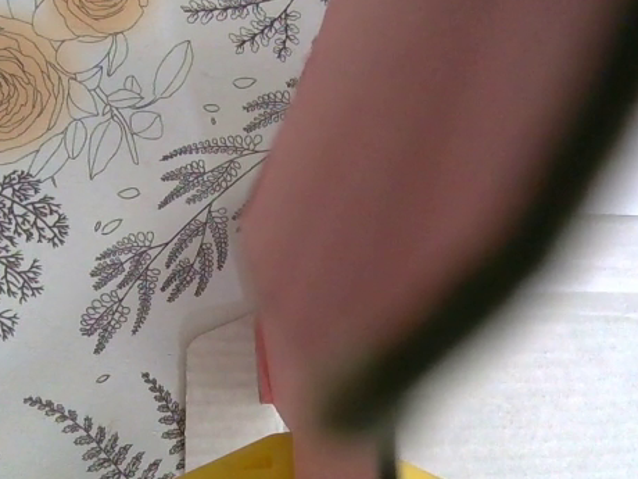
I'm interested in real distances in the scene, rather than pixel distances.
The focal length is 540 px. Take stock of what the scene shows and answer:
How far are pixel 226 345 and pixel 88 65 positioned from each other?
0.285ft

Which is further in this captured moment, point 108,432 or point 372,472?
point 108,432

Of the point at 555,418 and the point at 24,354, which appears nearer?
the point at 24,354

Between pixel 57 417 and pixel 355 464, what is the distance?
0.285 ft

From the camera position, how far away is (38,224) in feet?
0.447

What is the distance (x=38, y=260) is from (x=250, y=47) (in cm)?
8.6

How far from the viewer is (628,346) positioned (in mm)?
171

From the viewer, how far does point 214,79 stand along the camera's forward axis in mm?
159

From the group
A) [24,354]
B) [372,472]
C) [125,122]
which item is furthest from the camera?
[125,122]

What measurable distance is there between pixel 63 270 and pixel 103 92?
51 millimetres

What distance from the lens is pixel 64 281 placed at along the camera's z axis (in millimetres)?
135

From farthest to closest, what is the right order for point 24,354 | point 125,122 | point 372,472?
point 125,122 → point 24,354 → point 372,472

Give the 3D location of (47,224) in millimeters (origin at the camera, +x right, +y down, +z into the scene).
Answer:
(-71, -4, 137)

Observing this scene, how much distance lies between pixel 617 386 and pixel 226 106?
0.475 feet

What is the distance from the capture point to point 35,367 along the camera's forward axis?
0.421 feet

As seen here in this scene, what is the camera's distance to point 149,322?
13.8 centimetres

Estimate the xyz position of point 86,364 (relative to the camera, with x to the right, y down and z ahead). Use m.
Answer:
(-0.059, 0.031, 0.132)

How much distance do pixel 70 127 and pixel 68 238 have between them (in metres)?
0.031

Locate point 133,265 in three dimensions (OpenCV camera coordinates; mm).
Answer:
(-49, 7, 140)

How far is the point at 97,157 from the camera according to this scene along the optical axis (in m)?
0.144

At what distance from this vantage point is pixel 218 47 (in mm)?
161

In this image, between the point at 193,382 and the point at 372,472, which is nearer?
the point at 372,472

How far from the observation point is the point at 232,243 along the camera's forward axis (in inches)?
5.87
